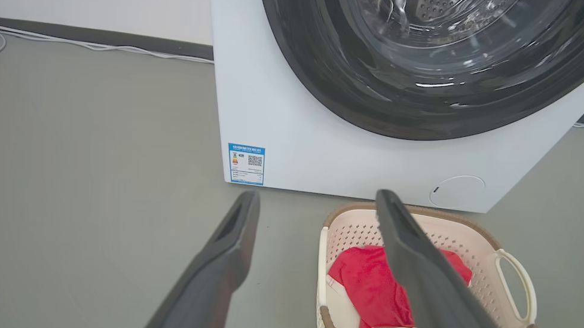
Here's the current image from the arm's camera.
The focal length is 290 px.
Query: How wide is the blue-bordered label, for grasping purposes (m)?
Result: 0.081 metres wide.
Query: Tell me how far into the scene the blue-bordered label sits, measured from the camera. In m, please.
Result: The blue-bordered label sits about 0.663 metres away.
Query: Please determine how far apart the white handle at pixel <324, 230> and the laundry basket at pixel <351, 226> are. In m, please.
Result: That's roughly 0.099 metres.
